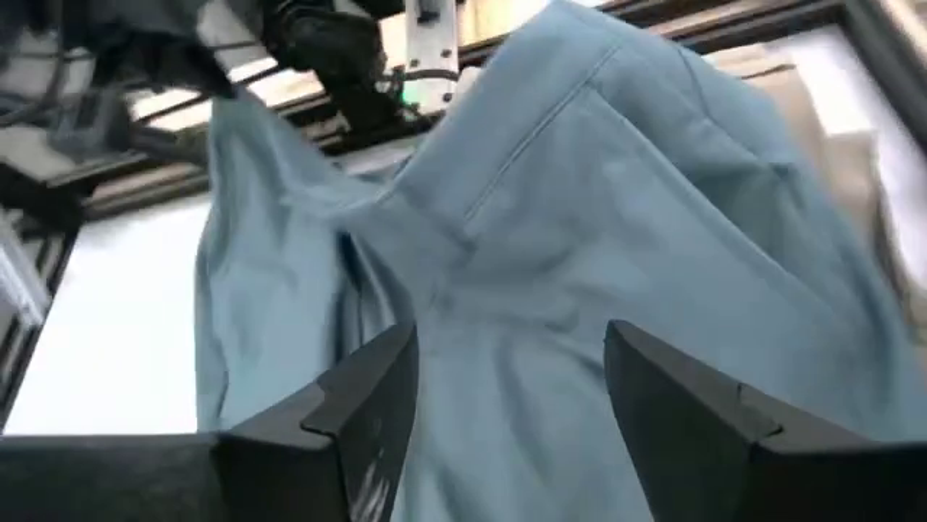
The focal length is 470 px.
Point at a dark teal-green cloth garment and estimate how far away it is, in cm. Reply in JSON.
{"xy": [606, 196], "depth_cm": 26.9}
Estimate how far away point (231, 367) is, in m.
0.326
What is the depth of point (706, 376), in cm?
7.5
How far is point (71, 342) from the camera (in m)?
0.422
